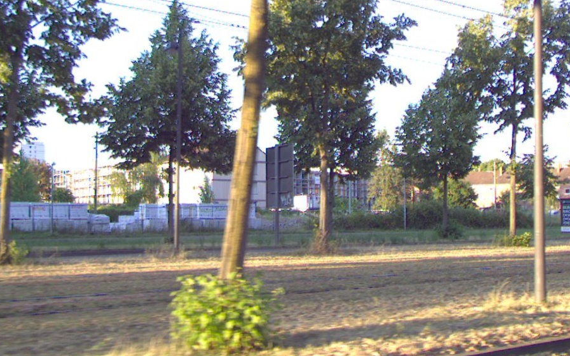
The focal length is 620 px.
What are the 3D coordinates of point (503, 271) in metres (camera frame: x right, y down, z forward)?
(4.23, 1.75, 12.38)

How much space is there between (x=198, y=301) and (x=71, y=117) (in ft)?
39.0

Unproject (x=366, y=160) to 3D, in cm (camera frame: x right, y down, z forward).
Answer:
(451, -89, 3522)

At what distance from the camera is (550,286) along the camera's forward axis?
386 inches

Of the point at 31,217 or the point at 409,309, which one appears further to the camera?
the point at 31,217

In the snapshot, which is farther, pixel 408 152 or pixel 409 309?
pixel 408 152

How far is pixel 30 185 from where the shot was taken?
53.6 metres

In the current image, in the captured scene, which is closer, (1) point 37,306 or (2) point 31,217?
(1) point 37,306

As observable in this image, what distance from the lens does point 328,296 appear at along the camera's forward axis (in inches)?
357

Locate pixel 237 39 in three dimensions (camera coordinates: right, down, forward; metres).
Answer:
(-0.45, -1.23, 5.80)

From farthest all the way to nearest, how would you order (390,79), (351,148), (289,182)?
(351,148), (289,182), (390,79)

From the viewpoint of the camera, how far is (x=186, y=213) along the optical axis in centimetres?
4323

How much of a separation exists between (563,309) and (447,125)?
3354 centimetres

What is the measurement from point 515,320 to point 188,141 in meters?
24.8

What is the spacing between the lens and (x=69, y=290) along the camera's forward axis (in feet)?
30.6

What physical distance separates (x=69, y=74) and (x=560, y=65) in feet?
64.5

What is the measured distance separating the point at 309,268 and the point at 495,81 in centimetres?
1797

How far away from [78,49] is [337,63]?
872 centimetres

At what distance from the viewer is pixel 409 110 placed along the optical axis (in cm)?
4194

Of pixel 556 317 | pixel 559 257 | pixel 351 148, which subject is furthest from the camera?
pixel 351 148

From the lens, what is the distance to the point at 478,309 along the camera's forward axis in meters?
7.38

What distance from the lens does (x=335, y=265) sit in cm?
1344

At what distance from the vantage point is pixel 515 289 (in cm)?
942
